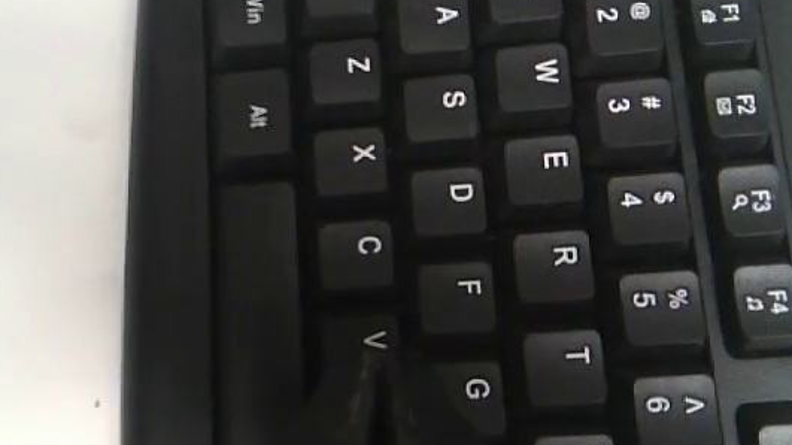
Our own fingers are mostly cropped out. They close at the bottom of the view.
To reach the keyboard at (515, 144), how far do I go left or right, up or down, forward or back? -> Right by 2.8 centimeters, up by 3.9 centimeters and forward by 4.2 centimeters.
